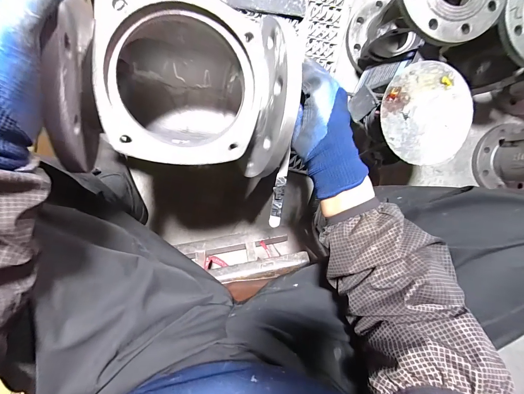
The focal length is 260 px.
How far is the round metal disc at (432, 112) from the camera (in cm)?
44.6
